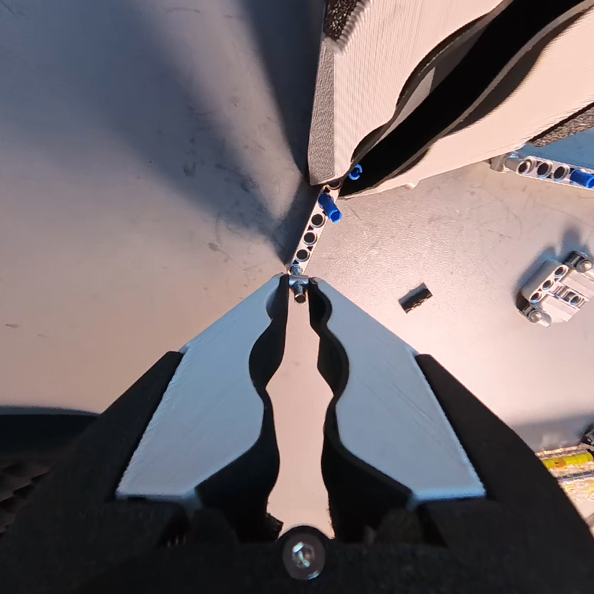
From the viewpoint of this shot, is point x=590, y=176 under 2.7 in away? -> no
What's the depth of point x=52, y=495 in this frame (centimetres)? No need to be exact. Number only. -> 6
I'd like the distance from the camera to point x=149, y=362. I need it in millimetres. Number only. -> 185
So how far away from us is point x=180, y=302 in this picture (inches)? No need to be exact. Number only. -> 7
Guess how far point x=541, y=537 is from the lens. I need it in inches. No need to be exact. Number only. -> 2
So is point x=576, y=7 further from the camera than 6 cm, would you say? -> yes
